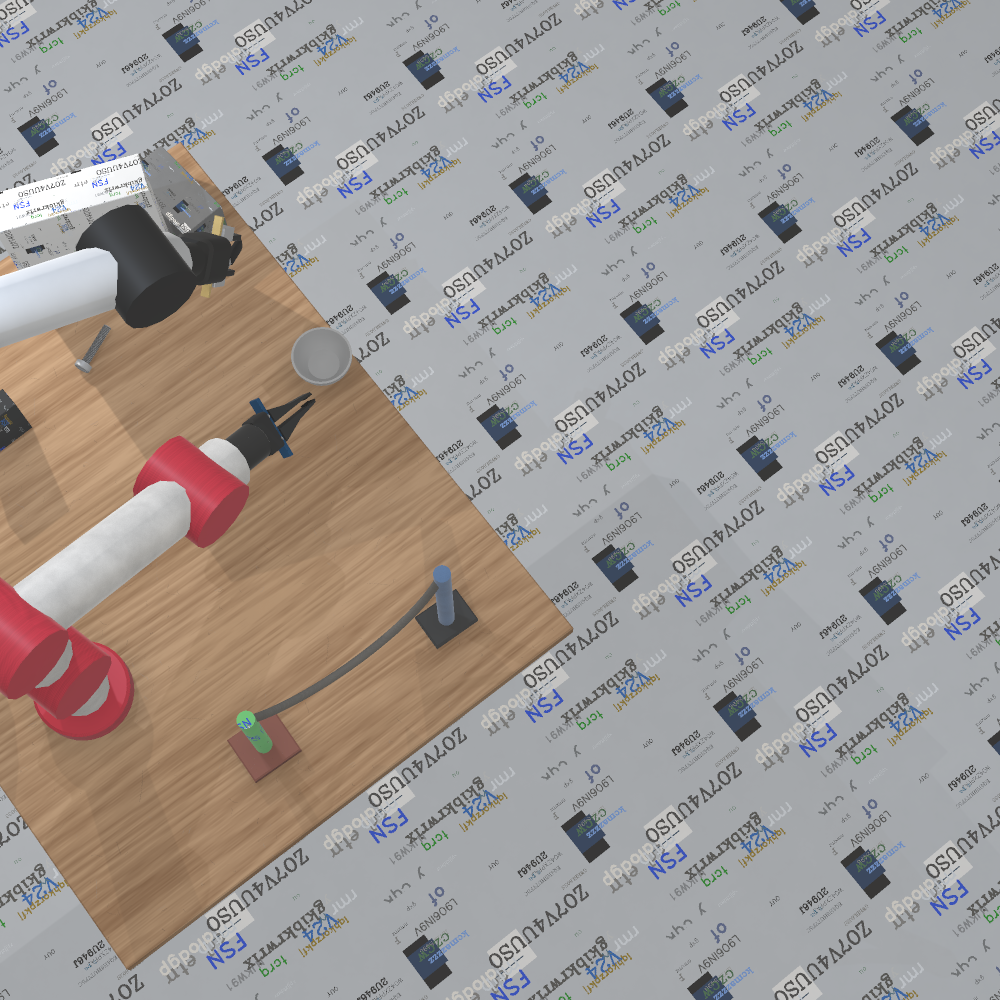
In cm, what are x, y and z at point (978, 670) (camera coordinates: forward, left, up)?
(330.6, -89.3, -31.8)

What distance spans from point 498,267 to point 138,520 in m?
1.590

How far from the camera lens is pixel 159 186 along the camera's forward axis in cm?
248.7

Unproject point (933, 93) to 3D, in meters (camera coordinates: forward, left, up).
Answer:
(3.671, -0.898, 0.842)

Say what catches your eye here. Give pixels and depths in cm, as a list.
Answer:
- bowl (321, 356): 248.6 cm
- box (180, 195): 248.3 cm

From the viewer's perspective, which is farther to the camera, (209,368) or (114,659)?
(209,368)

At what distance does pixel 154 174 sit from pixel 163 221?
0.093 metres

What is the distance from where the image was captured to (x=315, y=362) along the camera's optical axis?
8.147 feet

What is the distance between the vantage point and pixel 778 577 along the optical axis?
3.358m

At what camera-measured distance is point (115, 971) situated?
3135 millimetres

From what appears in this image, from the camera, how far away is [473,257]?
139.92 inches

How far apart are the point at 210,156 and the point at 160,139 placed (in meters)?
0.111

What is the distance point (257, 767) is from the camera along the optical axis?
230.2 cm

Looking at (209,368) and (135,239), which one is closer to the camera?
(135,239)

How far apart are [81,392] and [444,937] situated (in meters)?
1.251

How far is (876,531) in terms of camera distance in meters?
3.386

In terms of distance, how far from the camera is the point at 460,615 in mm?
2364
